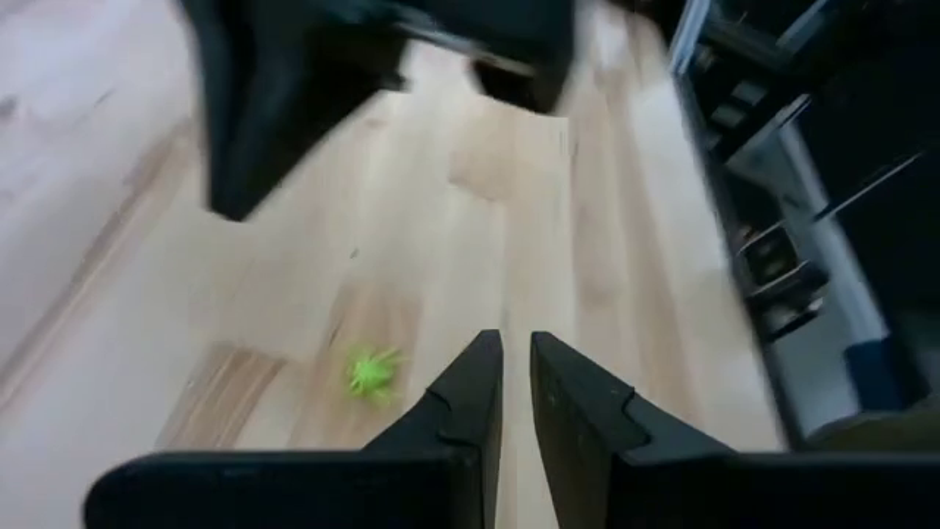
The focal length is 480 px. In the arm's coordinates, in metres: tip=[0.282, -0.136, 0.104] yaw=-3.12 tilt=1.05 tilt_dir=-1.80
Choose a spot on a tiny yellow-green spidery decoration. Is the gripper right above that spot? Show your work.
Tiny yellow-green spidery decoration: pixel (370, 372)
Going straight down, the gripper lands at: (389, 472)
Gap right in the picture ≈ -0.014 m
Gap up in the picture ≈ 0.042 m
Picture right, in the arm's axes = (cos(yaw), sin(yaw)) = (cos(-3.12), sin(-3.12)) = (-1.000, -0.022)
Picture up, in the arm's axes = (-sin(yaw), cos(yaw)) = (0.022, -1.000)
Move = gap right × picture right + gap up × picture up = -0.014 × (-1.000, -0.022) + 0.042 × (0.022, -1.000) = (0.015, -0.042) m
Goal = tip + move = (0.282, -0.136) + (0.015, -0.042) = (0.297, -0.178) m
Length of the move = √(0.015² + (-0.042)²) = 0.045 m
Lined up (within 0.02 m)? 0.045 ≥ 0.02, so no
